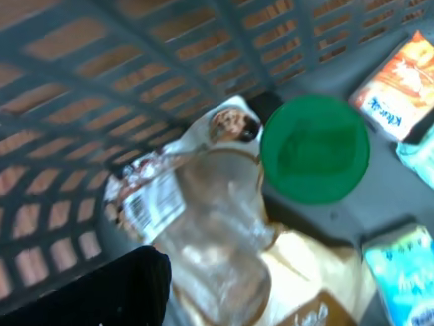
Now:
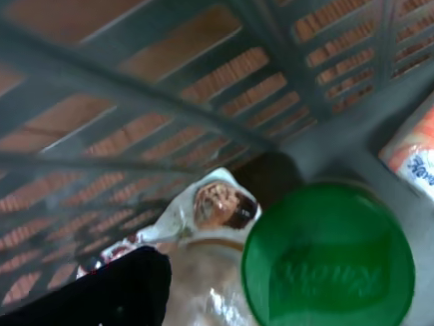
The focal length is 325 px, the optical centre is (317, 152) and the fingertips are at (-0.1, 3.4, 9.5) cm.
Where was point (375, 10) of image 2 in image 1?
out of view
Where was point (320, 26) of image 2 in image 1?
out of view
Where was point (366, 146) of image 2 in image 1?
[340, 93]
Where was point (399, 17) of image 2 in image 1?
out of view
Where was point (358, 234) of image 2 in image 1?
[336, 125]
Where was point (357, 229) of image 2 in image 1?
[335, 122]
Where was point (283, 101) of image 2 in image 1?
[291, 43]
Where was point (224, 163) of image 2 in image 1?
[238, 93]
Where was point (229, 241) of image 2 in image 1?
[239, 150]
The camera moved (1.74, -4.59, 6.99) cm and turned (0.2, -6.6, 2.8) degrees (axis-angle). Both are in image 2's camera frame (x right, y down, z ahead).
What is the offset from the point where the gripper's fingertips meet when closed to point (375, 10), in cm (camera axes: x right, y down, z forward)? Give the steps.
Match in image 1: out of view, so can't triangulate
Estimated depth ≈ 10.1 cm
Right of the camera = (x - centre x) * depth / focal length = (375 - 317) * 10.1 / 325 = 1.8 cm
Down from the camera = (y - centre y) * depth / focal length = (10 - 152) * 10.1 / 325 = -4.4 cm
Offset = (right, down, depth) - fingertips = (1.8, -4.4, 10.1) - (-0.1, 3.4, 9.5) = (1.9, -7.8, 0.6) cm
Between the fingers? no
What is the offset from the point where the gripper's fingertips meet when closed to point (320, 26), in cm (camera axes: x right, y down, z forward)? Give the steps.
Match in image 1: out of view, so can't triangulate
Estimated depth ≈ 9.4 cm
Right of the camera = (x - centre x) * depth / focal length = (320 - 317) * 9.4 / 325 = 0.1 cm
Down from the camera = (y - centre y) * depth / focal length = (26 - 152) * 9.4 / 325 = -3.6 cm
Offset = (right, down, depth) - fingertips = (0.1, -3.6, 9.4) - (-0.1, 3.4, 9.5) = (0.2, -7.0, -0.1) cm
Between the fingers? no
